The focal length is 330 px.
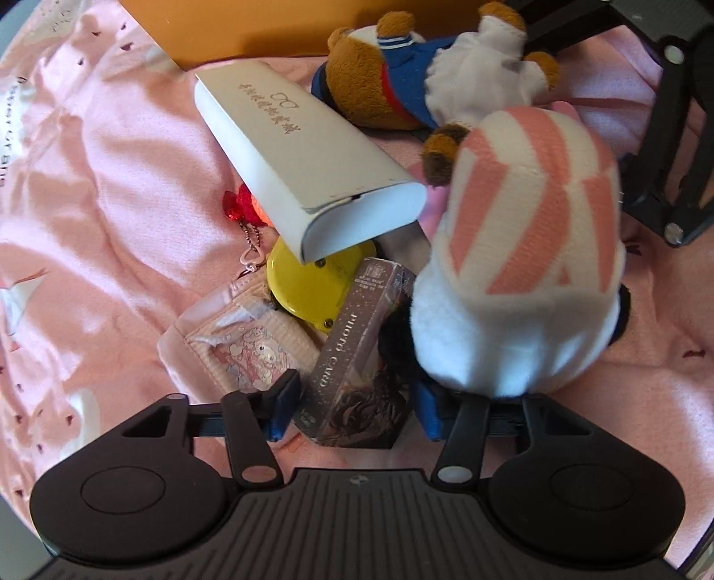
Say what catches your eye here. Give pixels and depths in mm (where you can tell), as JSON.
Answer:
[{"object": "yellow disc", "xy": [313, 286], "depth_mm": 145}, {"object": "striped plush", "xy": [527, 250]}, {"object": "photo card box", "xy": [357, 370]}, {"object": "pink pouch", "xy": [237, 344], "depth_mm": 155}, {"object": "white glasses case", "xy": [308, 152]}, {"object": "pink bedsheet", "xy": [112, 188], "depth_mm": 185}]

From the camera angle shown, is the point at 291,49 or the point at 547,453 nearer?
the point at 547,453

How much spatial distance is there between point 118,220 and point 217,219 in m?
0.090

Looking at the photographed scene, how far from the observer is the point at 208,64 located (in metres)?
0.191

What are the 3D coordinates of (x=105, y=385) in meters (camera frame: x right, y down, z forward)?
(-0.164, 0.055, 0.167)

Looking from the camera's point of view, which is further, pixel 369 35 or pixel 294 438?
pixel 294 438

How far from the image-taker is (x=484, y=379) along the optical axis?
0.092 metres

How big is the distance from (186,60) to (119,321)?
0.209 meters

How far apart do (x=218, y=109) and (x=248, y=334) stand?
4.30 inches

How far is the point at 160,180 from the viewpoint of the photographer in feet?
0.561

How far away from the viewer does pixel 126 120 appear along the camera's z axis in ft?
0.574

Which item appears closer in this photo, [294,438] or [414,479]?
[414,479]

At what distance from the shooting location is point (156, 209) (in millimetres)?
174

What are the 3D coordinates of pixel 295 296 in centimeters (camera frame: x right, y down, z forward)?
(-2.7, -0.2, 14.4)

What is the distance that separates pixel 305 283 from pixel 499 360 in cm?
8.8

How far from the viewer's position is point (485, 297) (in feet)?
0.255

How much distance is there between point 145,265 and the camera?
0.183 m

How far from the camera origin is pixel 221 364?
153mm
